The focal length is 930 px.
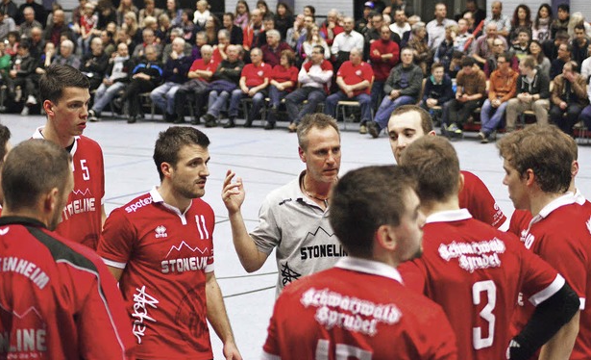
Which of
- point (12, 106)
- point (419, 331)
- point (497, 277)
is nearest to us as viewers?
point (419, 331)

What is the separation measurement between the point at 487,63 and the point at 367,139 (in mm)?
2852

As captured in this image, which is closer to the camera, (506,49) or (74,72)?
(74,72)

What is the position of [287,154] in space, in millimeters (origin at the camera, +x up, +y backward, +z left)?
(443, -16249, 134)

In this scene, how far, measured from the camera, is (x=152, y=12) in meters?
23.8

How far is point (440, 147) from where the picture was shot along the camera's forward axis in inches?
142

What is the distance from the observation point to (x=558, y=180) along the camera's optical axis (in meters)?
4.06

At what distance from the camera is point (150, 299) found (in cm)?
473

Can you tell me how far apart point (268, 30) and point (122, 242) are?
55.6ft

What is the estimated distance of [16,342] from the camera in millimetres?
3233

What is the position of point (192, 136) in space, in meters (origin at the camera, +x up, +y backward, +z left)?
(0.23, -5.02, 0.55)

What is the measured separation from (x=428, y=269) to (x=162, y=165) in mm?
1962

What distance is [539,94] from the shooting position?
17.3m

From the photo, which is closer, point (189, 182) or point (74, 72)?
point (189, 182)

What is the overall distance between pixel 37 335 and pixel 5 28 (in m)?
24.0

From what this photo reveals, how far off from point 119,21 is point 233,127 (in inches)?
240

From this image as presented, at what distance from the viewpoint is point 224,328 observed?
5.01 metres

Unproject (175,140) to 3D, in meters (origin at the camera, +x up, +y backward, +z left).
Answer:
(0.21, -4.98, 0.64)

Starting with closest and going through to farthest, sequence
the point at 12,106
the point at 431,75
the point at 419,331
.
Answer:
the point at 419,331 < the point at 431,75 < the point at 12,106

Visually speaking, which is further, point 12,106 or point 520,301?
point 12,106

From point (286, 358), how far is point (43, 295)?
874 mm

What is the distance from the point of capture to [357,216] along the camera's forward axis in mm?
2900

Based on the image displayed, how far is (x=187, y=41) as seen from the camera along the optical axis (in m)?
22.5
